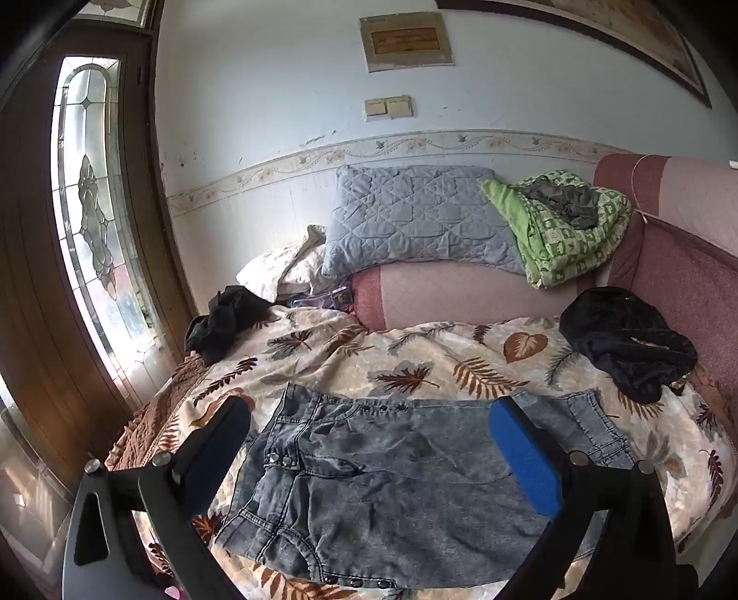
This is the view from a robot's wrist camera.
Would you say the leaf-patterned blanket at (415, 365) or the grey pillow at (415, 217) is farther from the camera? The grey pillow
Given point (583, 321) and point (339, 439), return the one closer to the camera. Point (339, 439)
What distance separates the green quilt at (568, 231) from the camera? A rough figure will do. 607 mm
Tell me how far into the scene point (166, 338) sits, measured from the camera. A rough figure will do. 1050 mm
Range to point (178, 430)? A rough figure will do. 490 mm
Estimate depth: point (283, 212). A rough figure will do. 1069 mm
